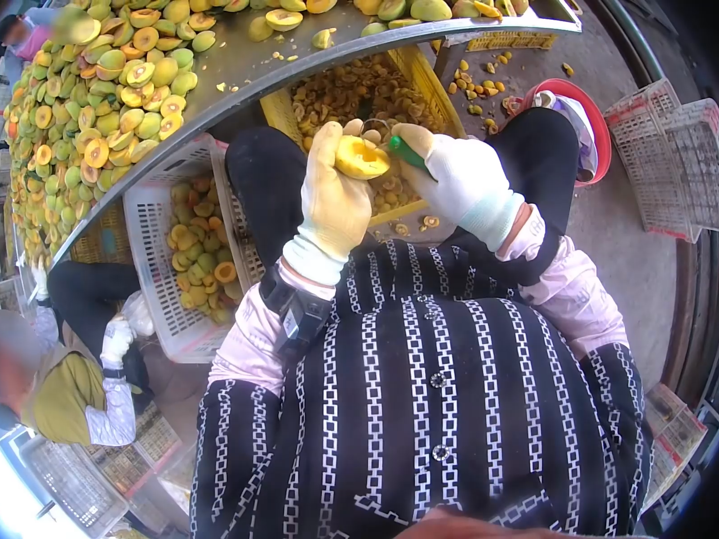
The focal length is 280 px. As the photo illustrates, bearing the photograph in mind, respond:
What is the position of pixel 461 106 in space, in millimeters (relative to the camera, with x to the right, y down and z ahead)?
(319, -488, 685)

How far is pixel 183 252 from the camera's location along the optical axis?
68.1 centimetres

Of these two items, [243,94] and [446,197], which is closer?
[446,197]

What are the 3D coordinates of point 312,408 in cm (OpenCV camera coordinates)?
(-3.3, 10.3, 18.4)

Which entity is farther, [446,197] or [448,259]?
[448,259]

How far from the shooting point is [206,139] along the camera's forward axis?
47.9 centimetres

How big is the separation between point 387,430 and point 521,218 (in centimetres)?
20.6

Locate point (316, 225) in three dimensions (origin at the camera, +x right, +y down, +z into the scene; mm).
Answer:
(-37, -38, 236)

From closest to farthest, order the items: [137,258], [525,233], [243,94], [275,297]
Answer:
1. [525,233]
2. [275,297]
3. [243,94]
4. [137,258]

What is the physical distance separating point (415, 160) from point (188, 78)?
45.9 cm

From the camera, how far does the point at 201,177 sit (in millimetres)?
671

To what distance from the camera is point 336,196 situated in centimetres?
23.6

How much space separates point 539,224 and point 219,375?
0.35m

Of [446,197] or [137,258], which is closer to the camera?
[446,197]

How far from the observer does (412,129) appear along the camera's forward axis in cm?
22.8

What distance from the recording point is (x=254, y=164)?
33.2 centimetres

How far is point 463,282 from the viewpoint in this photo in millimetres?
315

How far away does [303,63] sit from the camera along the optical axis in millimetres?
298

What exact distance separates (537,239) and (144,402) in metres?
1.02

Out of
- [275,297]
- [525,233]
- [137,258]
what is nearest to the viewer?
[525,233]

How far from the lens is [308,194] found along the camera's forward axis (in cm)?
23.2

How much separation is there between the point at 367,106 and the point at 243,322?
0.62 meters

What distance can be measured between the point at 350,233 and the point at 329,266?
3.7 cm
